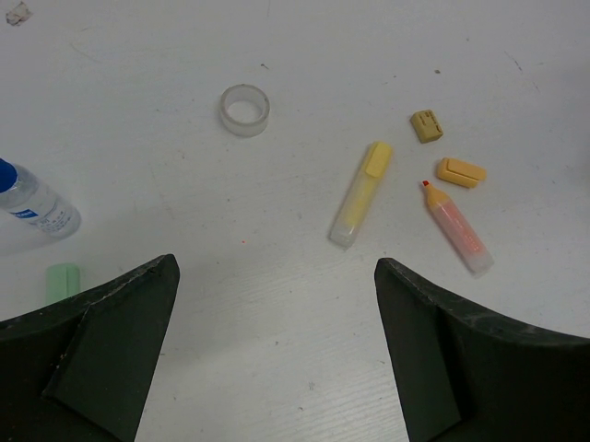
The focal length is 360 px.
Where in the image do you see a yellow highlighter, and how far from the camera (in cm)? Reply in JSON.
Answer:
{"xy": [359, 193], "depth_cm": 35.0}

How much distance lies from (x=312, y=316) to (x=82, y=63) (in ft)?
1.143

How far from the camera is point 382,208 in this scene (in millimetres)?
362

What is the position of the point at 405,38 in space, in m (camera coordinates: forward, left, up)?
(0.438, -0.143, 0.227)

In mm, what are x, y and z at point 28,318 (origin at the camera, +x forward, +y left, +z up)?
(84, 61, -22)

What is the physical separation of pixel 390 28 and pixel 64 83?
37.4 cm

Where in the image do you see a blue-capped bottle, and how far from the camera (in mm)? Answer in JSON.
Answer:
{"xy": [32, 205], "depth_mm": 257}

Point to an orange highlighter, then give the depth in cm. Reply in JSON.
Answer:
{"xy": [458, 231], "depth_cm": 35.2}

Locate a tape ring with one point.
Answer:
[244, 110]

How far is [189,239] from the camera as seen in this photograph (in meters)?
0.329

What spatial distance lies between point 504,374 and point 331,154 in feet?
1.078

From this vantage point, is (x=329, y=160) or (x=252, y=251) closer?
(x=252, y=251)

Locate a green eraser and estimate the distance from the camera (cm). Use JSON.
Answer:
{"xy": [64, 279], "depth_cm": 29.1}

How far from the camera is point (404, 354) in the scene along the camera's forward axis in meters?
0.113

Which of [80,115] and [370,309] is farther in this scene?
[80,115]

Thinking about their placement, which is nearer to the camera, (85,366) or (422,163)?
(85,366)

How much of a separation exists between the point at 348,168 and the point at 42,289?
0.299 m

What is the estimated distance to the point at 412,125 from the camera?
39.8 centimetres

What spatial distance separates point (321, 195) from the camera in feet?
1.176

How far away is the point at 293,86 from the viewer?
0.396 meters

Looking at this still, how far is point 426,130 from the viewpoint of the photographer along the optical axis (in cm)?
38.4

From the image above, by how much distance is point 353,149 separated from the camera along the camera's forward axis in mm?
379
